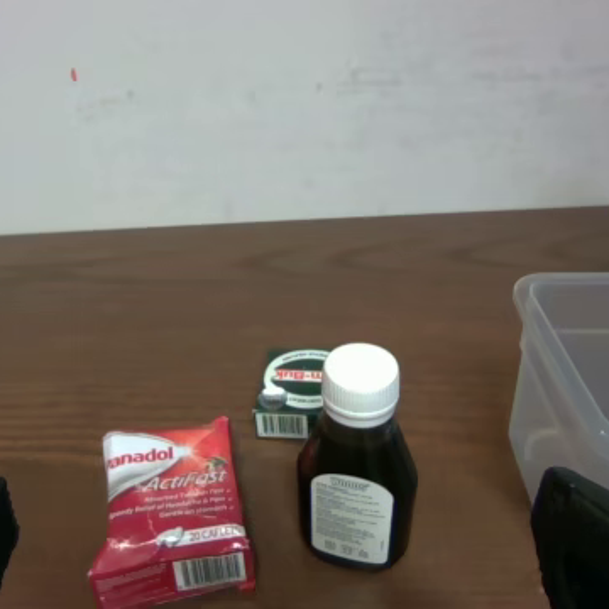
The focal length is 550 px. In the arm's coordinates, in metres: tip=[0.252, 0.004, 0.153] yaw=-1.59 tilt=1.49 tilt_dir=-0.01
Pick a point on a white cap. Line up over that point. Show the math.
White cap: pixel (359, 366)
Going straight down, the gripper lands: below the picture
Gap right in the picture ≈ 0.036 m
Gap up in the picture ≈ 0.107 m
Picture right, in the arm's axes = (cos(yaw), sin(yaw)) = (cos(-1.59), sin(-1.59)) = (-0.019, -1.000)
Picture up, in the arm's axes = (-sin(yaw), cos(yaw)) = (1.000, -0.019)
Move = gap right × picture right + gap up × picture up = 0.036 × (-0.019, -1.000) + 0.107 × (1.000, -0.019) = (0.106, -0.038) m
New position = tip + move = (0.252, 0.004) + (0.106, -0.038) = (0.358, -0.034) m
Distance to move = √(0.106² + (-0.038)²) = 0.113 m
Lined up before the move (within 0.02 m)? 0.113 ≥ 0.02, so no
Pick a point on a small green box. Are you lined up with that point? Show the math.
Small green box: pixel (286, 408)
Going straight down, the gripper lands: below the picture
Gap right in the picture ≈ 0.008 m
Gap up in the picture ≈ 0.183 m
Picture right, in the arm's axes = (cos(yaw), sin(yaw)) = (cos(-1.59), sin(-1.59)) = (-0.019, -1.000)
Picture up, in the arm's axes = (-sin(yaw), cos(yaw)) = (1.000, -0.019)
Move = gap right × picture right + gap up × picture up = 0.008 × (-0.019, -1.000) + 0.183 × (1.000, -0.019) = (0.183, -0.011) m
New position = tip + move = (0.252, 0.004) + (0.183, -0.011) = (0.435, -0.007) m
Distance to move = √(0.183² + (-0.011)²) = 0.183 m
Lined up (within 0.02 m)? 0.183 ≥ 0.02, so no
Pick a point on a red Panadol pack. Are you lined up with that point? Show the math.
Red Panadol pack: pixel (175, 555)
Going straight down, the gripper lands: below the picture
Gap right in the picture ≈ -0.043 m
Gap up in the picture ≈ 0.082 m
Picture right, in the arm's axes = (cos(yaw), sin(yaw)) = (cos(-1.59), sin(-1.59)) = (-0.019, -1.000)
Picture up, in the arm's axes = (-sin(yaw), cos(yaw)) = (1.000, -0.019)
Move = gap right × picture right + gap up × picture up = -0.043 × (-0.019, -1.000) + 0.082 × (1.000, -0.019) = (0.083, 0.041) m
New position = tip + move = (0.252, 0.004) + (0.083, 0.041) = (0.335, 0.045) m
Distance to move = √(0.083² + 0.041²) = 0.093 m
Lined up (within 0.02 m)? 0.093 ≥ 0.02, so no
